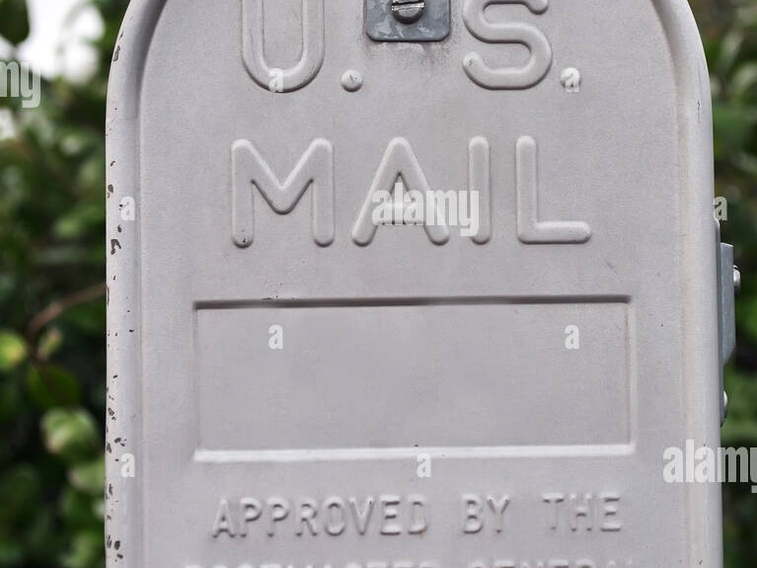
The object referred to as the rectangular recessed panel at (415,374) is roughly 11.6 cm long.
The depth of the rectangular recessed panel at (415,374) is 49.9 cm.
